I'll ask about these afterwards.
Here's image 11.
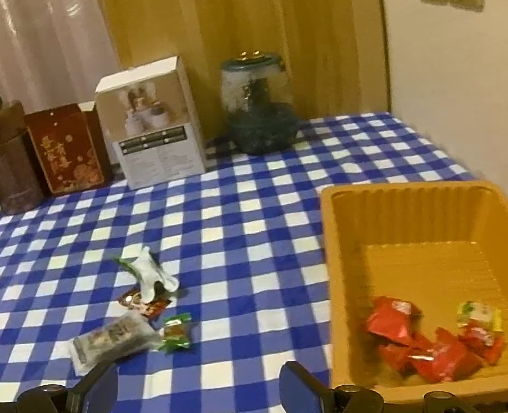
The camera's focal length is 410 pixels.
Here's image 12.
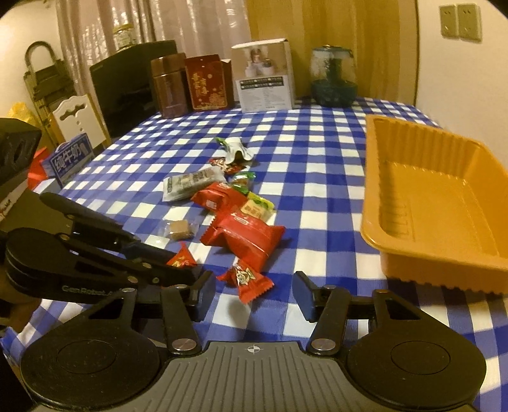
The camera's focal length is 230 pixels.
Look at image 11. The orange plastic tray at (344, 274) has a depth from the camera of 33.7 cm.
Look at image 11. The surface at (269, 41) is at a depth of 72.9 cm.
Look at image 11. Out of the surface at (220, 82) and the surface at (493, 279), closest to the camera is the surface at (493, 279).
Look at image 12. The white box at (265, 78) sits 49.9 cm from the camera.
